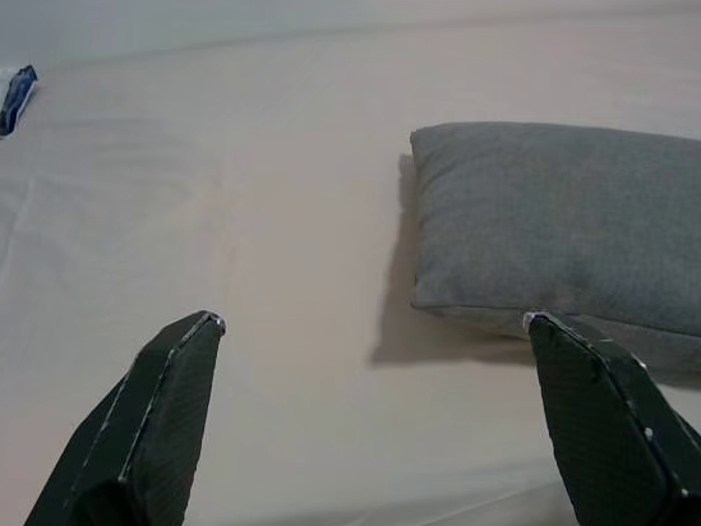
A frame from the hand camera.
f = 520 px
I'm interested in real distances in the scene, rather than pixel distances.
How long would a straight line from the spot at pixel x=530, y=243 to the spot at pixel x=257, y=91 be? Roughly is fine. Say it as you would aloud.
five hundred fifty-seven millimetres
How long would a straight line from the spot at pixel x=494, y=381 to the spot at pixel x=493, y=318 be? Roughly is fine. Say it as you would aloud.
seventy-three millimetres
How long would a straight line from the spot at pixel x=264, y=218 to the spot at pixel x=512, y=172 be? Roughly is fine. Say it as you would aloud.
two hundred sixty-three millimetres
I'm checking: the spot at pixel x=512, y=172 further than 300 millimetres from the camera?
yep
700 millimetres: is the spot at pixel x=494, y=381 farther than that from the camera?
nope
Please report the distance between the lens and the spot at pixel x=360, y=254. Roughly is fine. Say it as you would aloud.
four hundred ninety-five millimetres
